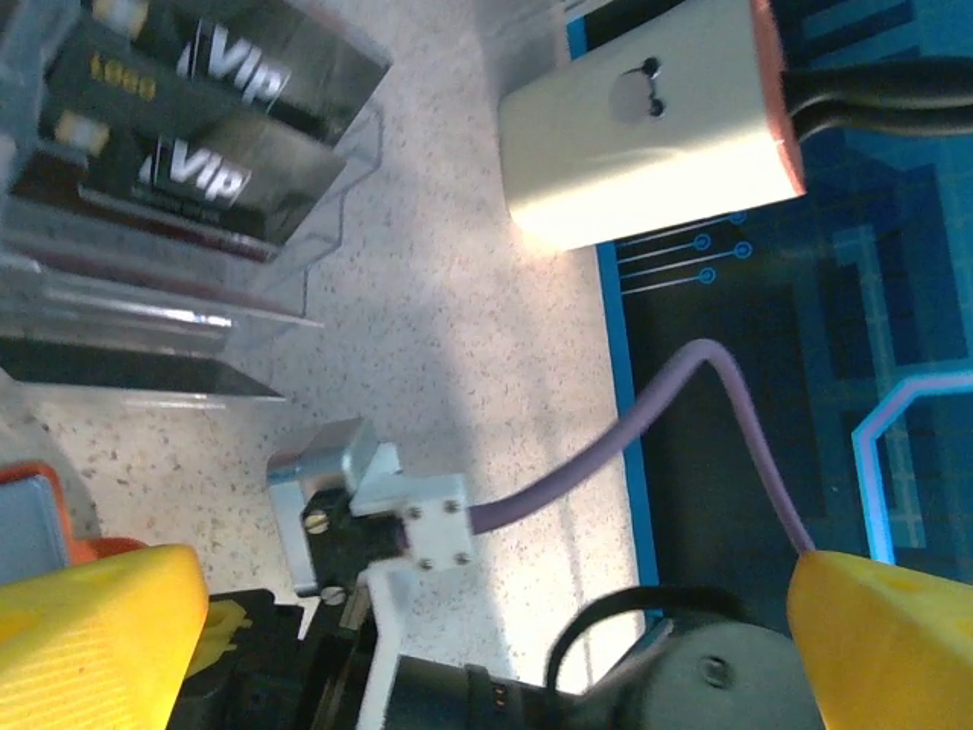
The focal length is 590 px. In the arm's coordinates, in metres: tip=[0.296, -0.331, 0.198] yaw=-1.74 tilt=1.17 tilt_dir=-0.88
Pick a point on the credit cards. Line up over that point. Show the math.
Credit cards: at (198, 107)
Spot straight below the gripper: (30, 558)
Gap right in the picture ≈ -0.013 m (measured in the arm's xy plane; from this camera angle, the point appears right of the landing spot)
Gap up in the picture ≈ 0.126 m
Picture right, in the arm's axes = (cos(yaw), sin(yaw)) = (cos(-1.74), sin(-1.74)) = (-0.168, -0.986)
Picture up, in the arm's axes = (-sin(yaw), cos(yaw)) = (0.986, -0.168)
Move = gap right × picture right + gap up × picture up = -0.013 × (-0.168, -0.986) + 0.126 × (0.986, -0.168) = (0.126, -0.008) m
New position = tip + move = (0.296, -0.331) + (0.126, -0.008) = (0.422, -0.339) m
Length of the move = √(0.126² + (-0.008)²) = 0.126 m
Lined up before the move (within 0.02 m)? 0.126 ≥ 0.02, so no
